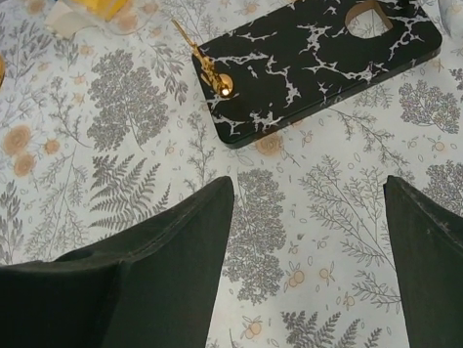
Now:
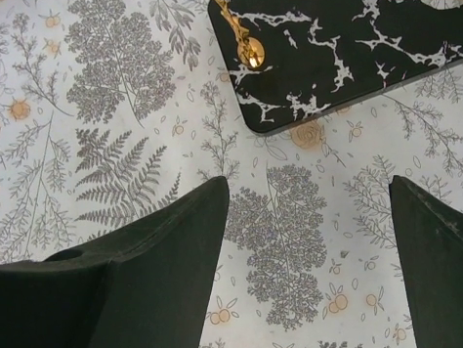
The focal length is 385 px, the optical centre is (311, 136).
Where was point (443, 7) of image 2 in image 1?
[369, 36]
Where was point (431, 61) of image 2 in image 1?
[360, 76]
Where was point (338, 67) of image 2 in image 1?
[289, 89]
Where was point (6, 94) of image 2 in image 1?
[42, 136]
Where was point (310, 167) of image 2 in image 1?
[271, 169]
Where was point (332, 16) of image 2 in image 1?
[284, 52]
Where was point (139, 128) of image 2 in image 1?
[140, 151]
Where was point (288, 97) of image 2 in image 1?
[251, 114]
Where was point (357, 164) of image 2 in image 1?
[309, 163]
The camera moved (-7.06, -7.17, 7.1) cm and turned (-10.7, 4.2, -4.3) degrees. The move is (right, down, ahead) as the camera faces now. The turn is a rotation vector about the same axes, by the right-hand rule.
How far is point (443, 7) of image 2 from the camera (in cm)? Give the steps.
In image 1: (369, 36)
Lens distortion: small
Without the rotation = (369, 36) rotated by (10.7, -4.2, 4.3) degrees = (354, -40)
Disparity in x = 354 − 443 = -89 px
Pixels from centre = 354 − 311 = 43 px
Depth = (focal length × move right − pixels from centre × move ahead) ÷ disparity = (385 × (-7.06) − 43 × 7.1) ÷ (-89) = (-2718.1 − 305.3) ÷ (-89) = -3023.4 ÷ (-89) = 34.0 cm
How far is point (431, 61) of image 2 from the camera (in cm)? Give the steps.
In image 1: (360, 76)
Lens distortion: small
Without the rotation = (360, 76) rotated by (10.7, -4.2, 4.3) degrees = (340, 3)
Disparity in x = 340 − 431 = -91 px
Pixels from centre = 340 − 311 = 29 px
Depth = (focal length × move right − pixels from centre × move ahead) ÷ disparity = (385 × (-7.06) − 29 × 7.1) ÷ (-91) = (-2718.1 − 205.9) ÷ (-91) = -2924 ÷ (-91) = 32.1 cm
